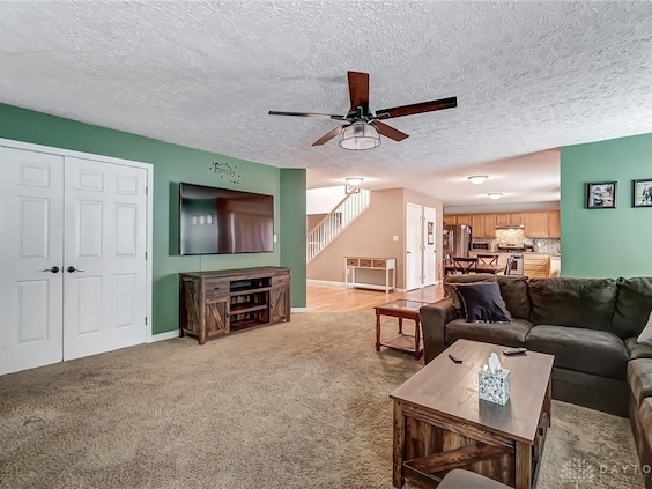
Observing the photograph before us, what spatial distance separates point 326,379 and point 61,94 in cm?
337

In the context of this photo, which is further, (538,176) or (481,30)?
(538,176)

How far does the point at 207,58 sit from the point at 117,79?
855 millimetres

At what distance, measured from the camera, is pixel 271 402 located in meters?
2.60

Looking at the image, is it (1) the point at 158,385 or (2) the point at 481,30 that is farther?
(1) the point at 158,385

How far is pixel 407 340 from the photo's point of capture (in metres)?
4.07

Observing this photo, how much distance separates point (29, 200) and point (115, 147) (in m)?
1.02

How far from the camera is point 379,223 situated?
8.33 meters

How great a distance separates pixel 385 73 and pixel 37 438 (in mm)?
3364

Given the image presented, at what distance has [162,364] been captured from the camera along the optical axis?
3362 mm

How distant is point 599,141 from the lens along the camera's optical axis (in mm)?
4146

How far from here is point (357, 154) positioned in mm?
4830

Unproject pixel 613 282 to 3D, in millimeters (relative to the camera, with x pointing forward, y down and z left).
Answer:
(3100, 345, -2589)

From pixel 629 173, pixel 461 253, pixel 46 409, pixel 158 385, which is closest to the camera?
pixel 46 409

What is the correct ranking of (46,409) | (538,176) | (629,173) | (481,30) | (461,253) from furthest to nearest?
(461,253) → (538,176) → (629,173) → (46,409) → (481,30)

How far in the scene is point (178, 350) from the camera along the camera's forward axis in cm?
380

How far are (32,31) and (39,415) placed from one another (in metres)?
2.54

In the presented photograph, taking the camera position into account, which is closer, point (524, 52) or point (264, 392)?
point (524, 52)

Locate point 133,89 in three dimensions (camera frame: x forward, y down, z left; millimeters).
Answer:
(2718, -1268, 1579)

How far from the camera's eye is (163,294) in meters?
4.23

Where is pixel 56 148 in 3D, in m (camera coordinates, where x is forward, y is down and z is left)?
(3.32, -0.96, 2.72)

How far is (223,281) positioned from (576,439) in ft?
12.0

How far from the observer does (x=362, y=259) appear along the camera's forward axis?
8.26 meters
